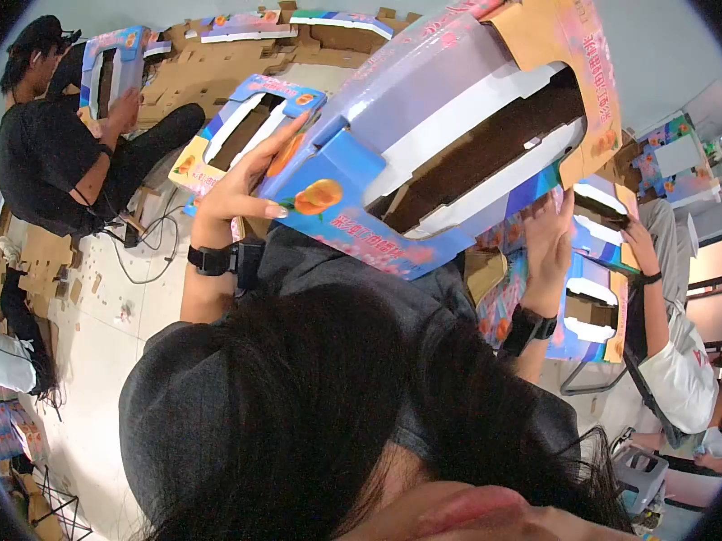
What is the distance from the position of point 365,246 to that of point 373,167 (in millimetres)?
118

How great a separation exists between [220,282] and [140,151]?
1.048 meters

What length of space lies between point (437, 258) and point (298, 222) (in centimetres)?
19.4

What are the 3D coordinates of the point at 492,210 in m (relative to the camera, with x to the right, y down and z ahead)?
(0.161, -0.073, 0.308)

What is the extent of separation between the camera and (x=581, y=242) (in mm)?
507

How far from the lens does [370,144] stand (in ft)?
0.715

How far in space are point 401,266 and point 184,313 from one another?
0.303 m

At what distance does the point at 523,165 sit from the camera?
25.3 cm

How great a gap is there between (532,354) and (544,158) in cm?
27.3

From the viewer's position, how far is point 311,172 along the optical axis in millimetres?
234

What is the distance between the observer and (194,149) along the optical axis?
536mm

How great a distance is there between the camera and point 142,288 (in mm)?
817

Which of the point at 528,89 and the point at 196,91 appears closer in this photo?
the point at 528,89

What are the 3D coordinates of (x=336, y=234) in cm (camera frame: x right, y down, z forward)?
(-2.8, -4.1, 31.3)

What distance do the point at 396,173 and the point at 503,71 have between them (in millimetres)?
143

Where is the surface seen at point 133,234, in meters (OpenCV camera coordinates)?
(-0.908, -0.142, 0.817)

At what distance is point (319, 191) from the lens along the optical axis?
0.254 meters

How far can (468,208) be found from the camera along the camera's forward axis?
0.302 meters

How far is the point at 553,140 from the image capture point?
22.0 cm
